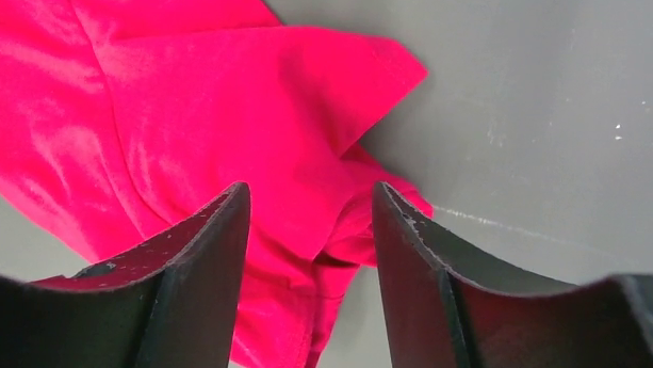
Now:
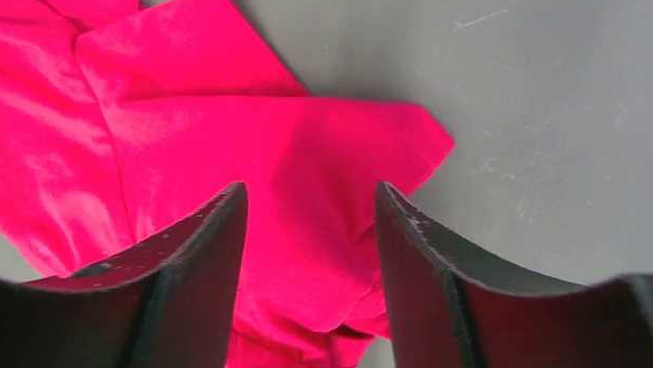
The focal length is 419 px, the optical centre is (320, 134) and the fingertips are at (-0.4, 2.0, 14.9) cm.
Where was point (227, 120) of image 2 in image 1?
[215, 51]
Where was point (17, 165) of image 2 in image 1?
[9, 111]
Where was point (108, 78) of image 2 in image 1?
[101, 20]
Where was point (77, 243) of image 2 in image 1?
[68, 178]
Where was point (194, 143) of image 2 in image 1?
[184, 75]
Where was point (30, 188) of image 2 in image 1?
[21, 131]
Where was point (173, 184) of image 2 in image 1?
[164, 112]
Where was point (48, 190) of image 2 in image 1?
[40, 131]
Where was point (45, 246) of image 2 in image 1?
[36, 184]
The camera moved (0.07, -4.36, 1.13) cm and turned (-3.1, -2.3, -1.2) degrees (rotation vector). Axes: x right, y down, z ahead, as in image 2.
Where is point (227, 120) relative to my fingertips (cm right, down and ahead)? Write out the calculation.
In image 1: (215, 51)
Lens distortion: small
Without the rotation = (215, 51) rotated by (3.1, 2.3, 1.2) degrees = (234, 26)
Shift in y = 26 - 120 = -94 px
Pixels from centre = 26 - 134 = -108 px
Depth = (focal length · move down - pixels from centre · move ahead) / shift = (419 · (-4.36) - (-108) · 1.13) / (-94) = (-1826.84 - (-122.04)) / (-94) = -1704.8 / (-94) = 18.1 cm
Right of the camera = (x - centre x) · depth / focal length = (227 - 320) · 18.1 / 419 = -4.0 cm
Down from the camera = (y - centre y) · depth / focal length = (120 - 134) · 18.1 / 419 = -0.6 cm
Offset = (right, down, depth) - fingertips = (-4.0, -0.6, 18.1) - (-0.4, 2.0, 14.9) = (-3.6, -2.6, 3.2) cm
Would closing now pinch that exact spot? no
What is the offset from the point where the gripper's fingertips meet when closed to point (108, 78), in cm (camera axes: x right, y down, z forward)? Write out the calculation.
In image 1: (101, 20)
Lens distortion: small
Without the rotation = (101, 20) rotated by (3.1, 2.3, 1.2) degrees = (121, -7)
Shift in y = -7 - 78 = -85 px
Pixels from centre = -7 - 134 = -141 px
Depth = (focal length · move down - pixels from centre · move ahead) / shift = (419 · (-4.36) - (-141) · 1.13) / (-85) = (-1826.84 - (-159.33)) / (-85) = -1667.51 / (-85) = 19.6 cm
Right of the camera = (x - centre x) · depth / focal length = (108 - 320) · 19.6 / 419 = -9.9 cm
Down from the camera = (y - centre y) · depth / focal length = (78 - 134) · 19.6 / 419 = -2.6 cm
Offset = (right, down, depth) - fingertips = (-9.9, -2.6, 19.6) - (-0.4, 2.0, 14.9) = (-9.5, -4.6, 4.7) cm
Would closing now pinch that exact spot? no
